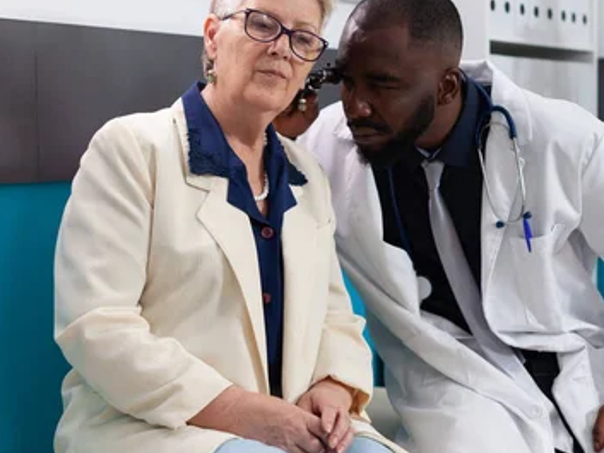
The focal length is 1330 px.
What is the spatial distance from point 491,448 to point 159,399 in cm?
62

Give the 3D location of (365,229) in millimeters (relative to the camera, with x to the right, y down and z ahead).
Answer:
(109, 6, 2297)

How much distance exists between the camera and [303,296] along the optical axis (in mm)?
2026

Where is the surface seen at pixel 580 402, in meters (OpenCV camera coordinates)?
(0.48, 0.30, 2.28)

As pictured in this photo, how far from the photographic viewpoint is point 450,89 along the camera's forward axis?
2314 mm

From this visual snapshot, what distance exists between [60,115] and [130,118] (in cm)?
30

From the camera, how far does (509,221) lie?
2.31m

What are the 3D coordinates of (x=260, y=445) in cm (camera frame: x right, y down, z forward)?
(-6, 30, 182)

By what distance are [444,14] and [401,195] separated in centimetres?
32

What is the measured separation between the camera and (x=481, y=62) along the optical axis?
241cm

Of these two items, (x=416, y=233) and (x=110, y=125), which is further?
(x=416, y=233)

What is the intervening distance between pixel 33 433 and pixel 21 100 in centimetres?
55

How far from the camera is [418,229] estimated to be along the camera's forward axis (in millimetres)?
2334

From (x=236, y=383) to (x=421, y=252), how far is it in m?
0.54

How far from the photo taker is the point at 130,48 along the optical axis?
7.76ft

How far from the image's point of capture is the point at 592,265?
251 centimetres

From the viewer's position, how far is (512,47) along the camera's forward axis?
351 centimetres

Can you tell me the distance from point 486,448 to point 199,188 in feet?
2.11

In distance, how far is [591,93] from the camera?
3.76m

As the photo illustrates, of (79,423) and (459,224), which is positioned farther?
(459,224)

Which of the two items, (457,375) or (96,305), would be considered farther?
(457,375)
